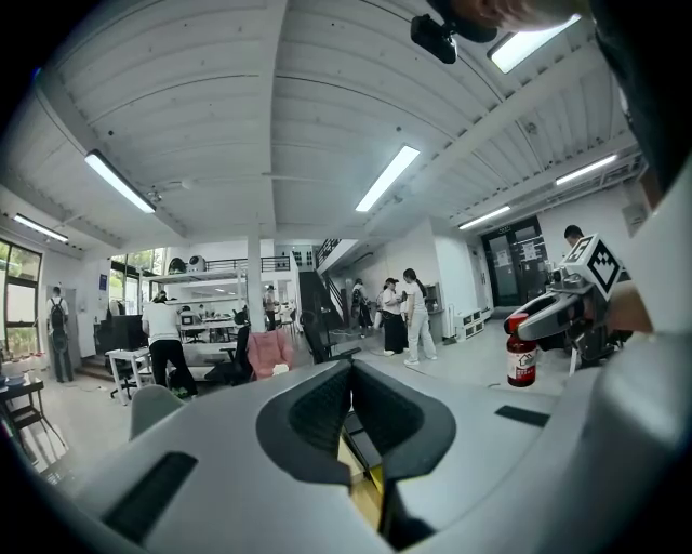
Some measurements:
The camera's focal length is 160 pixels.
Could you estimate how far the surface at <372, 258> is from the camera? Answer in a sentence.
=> Seen from the camera, the surface at <372, 258> lies at a depth of 5.30 m.
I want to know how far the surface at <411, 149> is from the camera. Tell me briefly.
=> The surface at <411, 149> sits 1.21 m from the camera.
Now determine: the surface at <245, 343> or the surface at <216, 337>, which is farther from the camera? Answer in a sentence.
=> From the camera's viewpoint, the farther of the surface at <245, 343> and the surface at <216, 337> is the surface at <216, 337>.
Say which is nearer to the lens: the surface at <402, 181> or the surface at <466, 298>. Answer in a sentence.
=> In the depth comparison of the surface at <402, 181> and the surface at <466, 298>, the closer one is the surface at <402, 181>.
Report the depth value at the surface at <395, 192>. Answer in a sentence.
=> The range from the camera to the surface at <395, 192> is 2.47 m.
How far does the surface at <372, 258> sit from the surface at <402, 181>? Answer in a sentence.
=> The distance from the surface at <402, 181> to the surface at <372, 258> is 3.20 m.
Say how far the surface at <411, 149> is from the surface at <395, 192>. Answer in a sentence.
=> The distance separating the surface at <411, 149> and the surface at <395, 192> is roughly 1.30 m.
